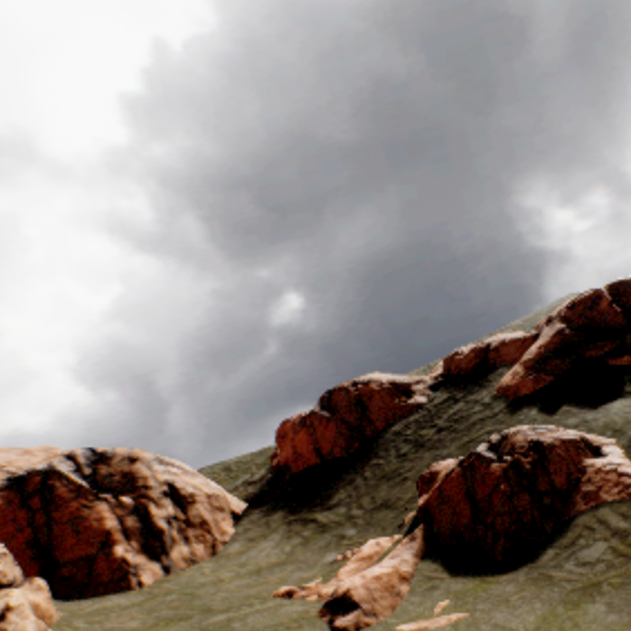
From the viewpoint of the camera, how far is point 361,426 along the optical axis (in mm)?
32485

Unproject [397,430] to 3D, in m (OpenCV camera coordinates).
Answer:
(3.70, 5.25, 31.11)

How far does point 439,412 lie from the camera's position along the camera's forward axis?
1190 inches

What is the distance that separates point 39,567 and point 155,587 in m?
3.81

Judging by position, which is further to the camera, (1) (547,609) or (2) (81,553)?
(2) (81,553)

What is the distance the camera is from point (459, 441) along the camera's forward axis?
26637 millimetres

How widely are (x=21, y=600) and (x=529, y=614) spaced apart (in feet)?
39.2

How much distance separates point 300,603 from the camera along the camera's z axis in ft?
64.4

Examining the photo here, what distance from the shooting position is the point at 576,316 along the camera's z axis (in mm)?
28883

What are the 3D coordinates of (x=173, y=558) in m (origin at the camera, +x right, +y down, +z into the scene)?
(-5.02, 9.05, 26.51)

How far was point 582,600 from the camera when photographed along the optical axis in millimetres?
14458

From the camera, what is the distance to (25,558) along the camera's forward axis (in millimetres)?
25010

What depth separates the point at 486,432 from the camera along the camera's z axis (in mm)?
25951

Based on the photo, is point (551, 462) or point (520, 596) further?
point (551, 462)

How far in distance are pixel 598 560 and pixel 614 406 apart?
8334 millimetres

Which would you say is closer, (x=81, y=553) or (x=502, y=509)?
(x=502, y=509)

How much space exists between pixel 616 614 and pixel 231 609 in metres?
11.0

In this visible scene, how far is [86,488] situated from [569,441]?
1724 centimetres

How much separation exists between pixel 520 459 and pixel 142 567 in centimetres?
1374

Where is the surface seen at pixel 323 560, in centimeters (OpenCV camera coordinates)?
(31, 821, 2309)

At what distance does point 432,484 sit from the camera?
22.9 metres

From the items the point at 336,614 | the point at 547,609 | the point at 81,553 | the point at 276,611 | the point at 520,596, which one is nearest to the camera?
the point at 547,609

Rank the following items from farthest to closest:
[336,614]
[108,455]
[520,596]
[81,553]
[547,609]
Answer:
[108,455] → [81,553] → [336,614] → [520,596] → [547,609]
